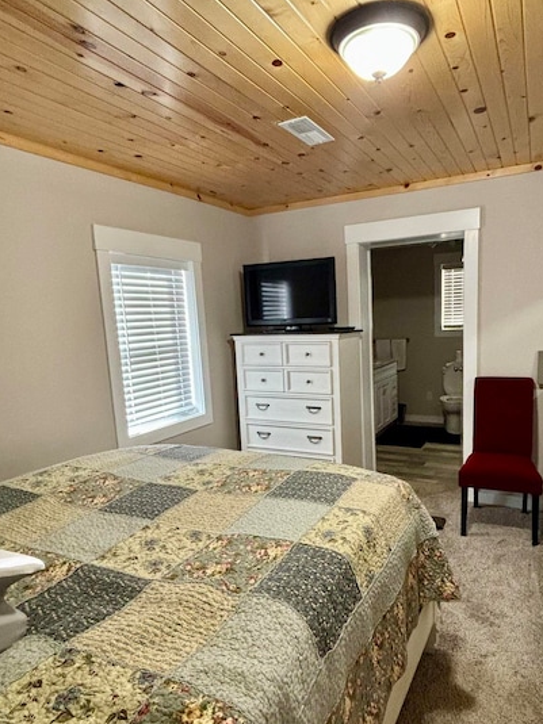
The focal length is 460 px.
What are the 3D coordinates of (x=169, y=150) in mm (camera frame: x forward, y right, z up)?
(2654, -532, 1134)

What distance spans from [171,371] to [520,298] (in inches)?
97.2

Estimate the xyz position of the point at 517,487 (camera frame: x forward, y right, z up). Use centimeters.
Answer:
(256, 148, -76)

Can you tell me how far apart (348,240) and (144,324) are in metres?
1.66

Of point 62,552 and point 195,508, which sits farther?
point 195,508

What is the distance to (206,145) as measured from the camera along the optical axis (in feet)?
8.40

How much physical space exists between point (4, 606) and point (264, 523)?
0.70m

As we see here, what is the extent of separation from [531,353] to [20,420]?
10.2ft

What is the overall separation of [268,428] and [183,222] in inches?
62.9

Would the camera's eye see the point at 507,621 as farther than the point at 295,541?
Yes

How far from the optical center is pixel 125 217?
2944 mm

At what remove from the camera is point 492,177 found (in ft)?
10.0

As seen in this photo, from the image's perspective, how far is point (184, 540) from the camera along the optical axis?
138 centimetres

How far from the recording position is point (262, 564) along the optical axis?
120cm

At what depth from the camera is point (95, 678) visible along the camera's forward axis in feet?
2.82

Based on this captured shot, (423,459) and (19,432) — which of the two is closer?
(19,432)

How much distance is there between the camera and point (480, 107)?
2128mm

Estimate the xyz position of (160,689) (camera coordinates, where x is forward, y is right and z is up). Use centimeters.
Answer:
(81, -20, -59)

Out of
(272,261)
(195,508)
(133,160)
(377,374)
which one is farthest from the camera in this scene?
(377,374)

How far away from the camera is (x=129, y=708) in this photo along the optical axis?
2.56ft

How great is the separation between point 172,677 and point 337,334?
2544 millimetres

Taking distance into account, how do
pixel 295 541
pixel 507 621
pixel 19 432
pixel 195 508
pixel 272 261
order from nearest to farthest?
pixel 295 541 → pixel 195 508 → pixel 507 621 → pixel 19 432 → pixel 272 261

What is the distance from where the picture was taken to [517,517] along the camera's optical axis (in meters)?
3.00
